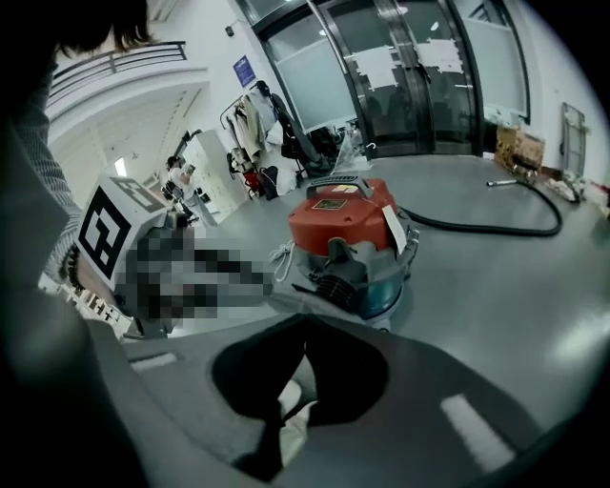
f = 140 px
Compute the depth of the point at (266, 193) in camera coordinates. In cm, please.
about 193.0 cm

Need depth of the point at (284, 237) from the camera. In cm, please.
about 106.5 cm

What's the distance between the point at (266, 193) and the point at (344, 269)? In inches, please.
about 78.1 in

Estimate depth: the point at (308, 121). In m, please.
about 1.813 m

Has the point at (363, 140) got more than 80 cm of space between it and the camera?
yep

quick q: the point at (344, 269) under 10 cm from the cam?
nope

